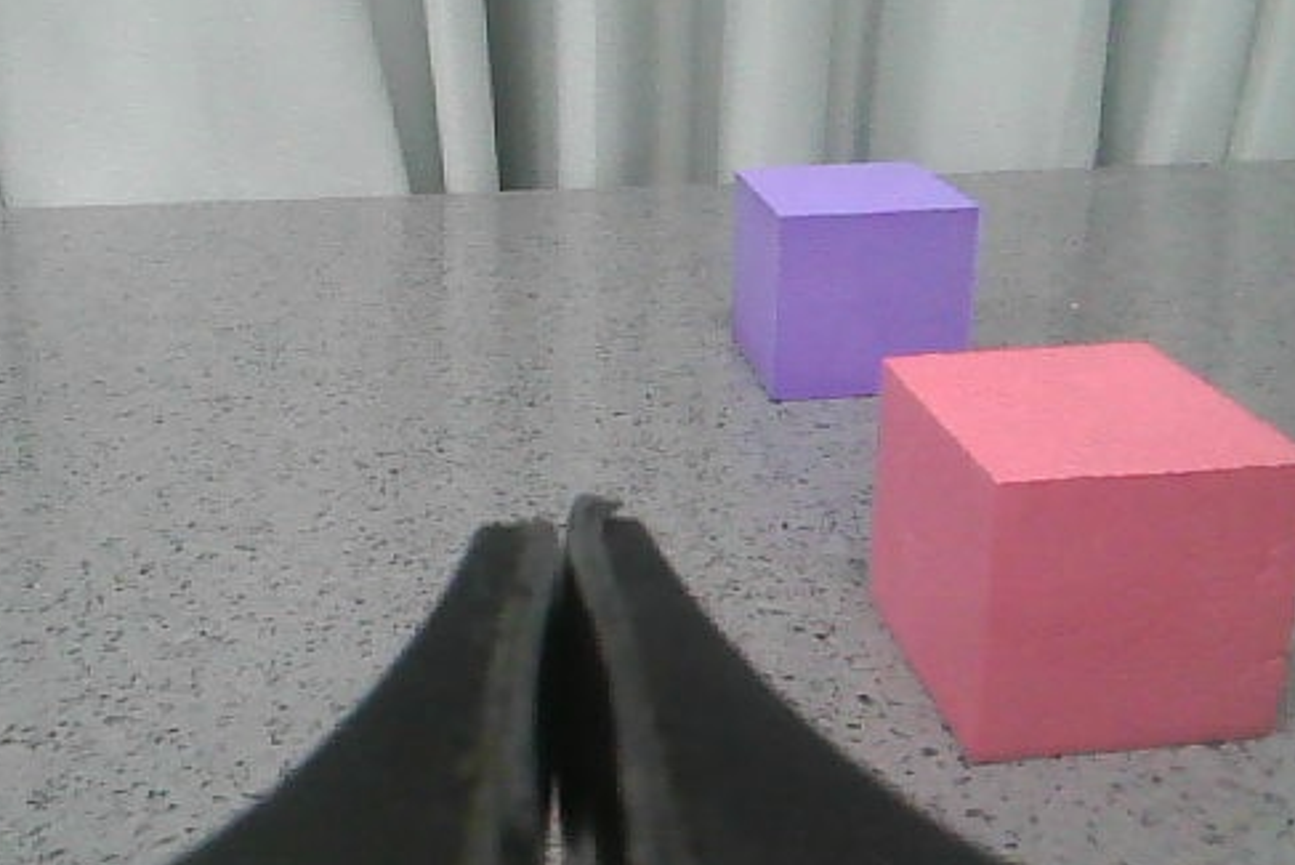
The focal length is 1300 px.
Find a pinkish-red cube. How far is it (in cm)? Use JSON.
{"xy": [1094, 522], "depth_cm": 23.1}
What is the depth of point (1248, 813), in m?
0.232
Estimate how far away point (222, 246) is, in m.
0.574
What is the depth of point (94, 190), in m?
0.647
